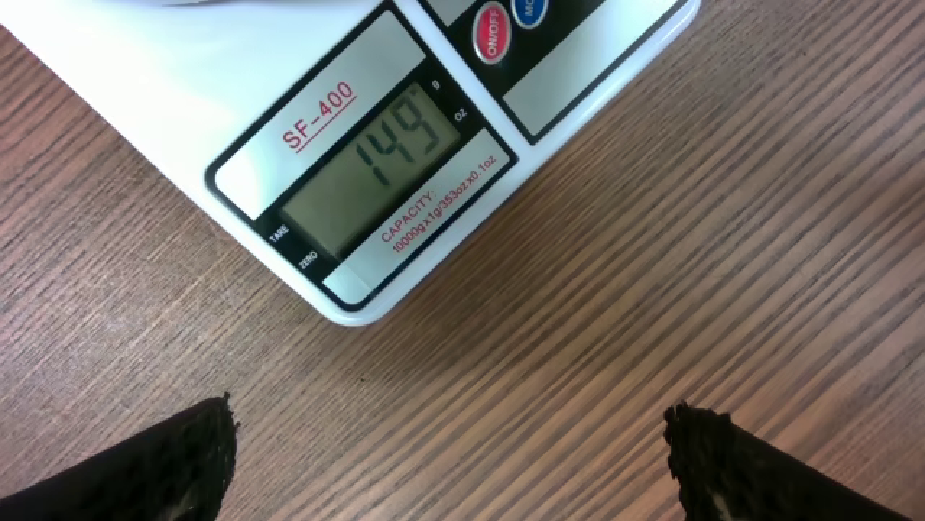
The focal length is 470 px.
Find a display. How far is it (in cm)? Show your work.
Position in the image: (367, 175)
Edge pixels: (308, 234), (439, 109)
Size in the image = sqrt((439 - 308)^2 + (234 - 109)^2) = 181 px
Real size ≈ 5.0 cm
Distance = focal length * real size / size in the image = 470 * 5.0 / 181 = 13.0 cm
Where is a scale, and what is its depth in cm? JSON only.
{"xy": [349, 120], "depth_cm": 12.5}
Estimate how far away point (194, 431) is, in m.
0.08
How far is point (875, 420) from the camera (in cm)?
19.5
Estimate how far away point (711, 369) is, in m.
0.18
